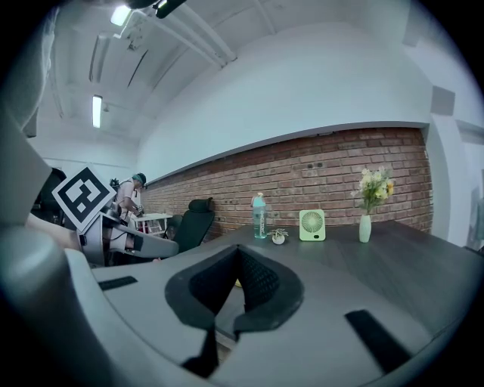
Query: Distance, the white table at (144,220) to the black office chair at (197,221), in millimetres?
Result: 1004 millimetres
